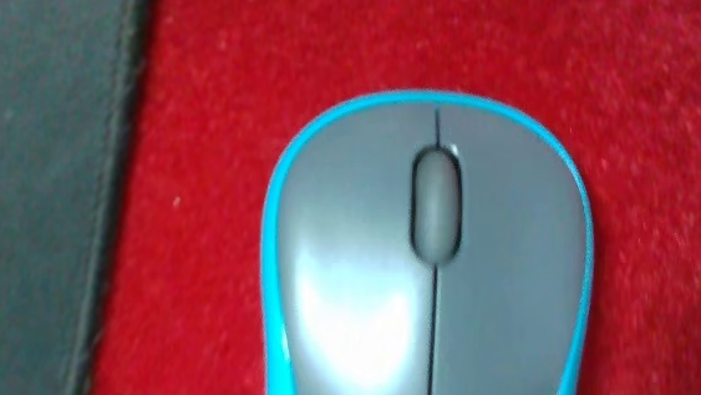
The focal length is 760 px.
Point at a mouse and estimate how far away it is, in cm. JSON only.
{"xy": [427, 223], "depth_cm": 11.9}
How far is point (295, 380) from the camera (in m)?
0.124
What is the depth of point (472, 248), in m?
0.119
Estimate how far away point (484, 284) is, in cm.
11.9
